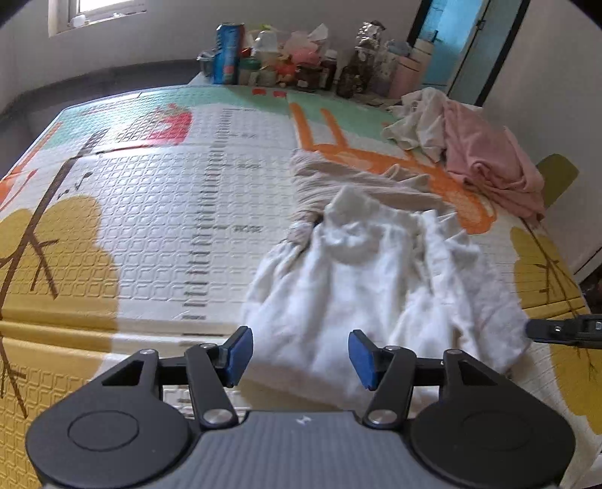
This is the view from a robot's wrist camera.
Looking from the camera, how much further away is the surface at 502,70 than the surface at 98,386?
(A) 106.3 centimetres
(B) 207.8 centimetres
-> (A) 106.3 centimetres
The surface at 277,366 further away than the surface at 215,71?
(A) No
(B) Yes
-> (A) No
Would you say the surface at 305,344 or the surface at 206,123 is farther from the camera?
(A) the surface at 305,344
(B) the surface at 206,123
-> (B) the surface at 206,123
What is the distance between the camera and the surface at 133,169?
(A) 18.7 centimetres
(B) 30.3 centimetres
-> (B) 30.3 centimetres
